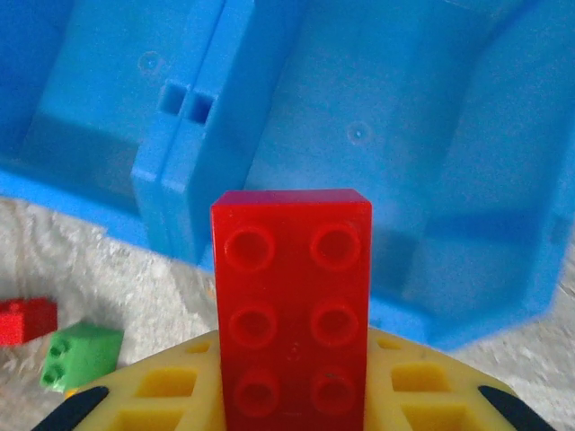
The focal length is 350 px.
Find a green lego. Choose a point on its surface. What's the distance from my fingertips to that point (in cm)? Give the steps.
Where the fingertips would meet: pixel (292, 348), depth ~ 9.3 cm
Green lego: pixel (83, 355), depth ~ 21.1 cm
Forward = object depth - fingertip depth = 21.1 - 9.3 = 11.8 cm
Right of the fingertips ~ -12.6 cm
Down from the fingertips ~ 4.9 cm
Total distance = sqrt(forward**2 + right**2 + down**2) = sqrt(11.8**2 + (-12.6)**2 + 4.9**2) = 17.9 cm
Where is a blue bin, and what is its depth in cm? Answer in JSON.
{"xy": [146, 108], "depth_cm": 24.1}
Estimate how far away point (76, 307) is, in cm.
23.7
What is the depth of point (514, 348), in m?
0.238
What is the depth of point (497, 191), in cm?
17.3
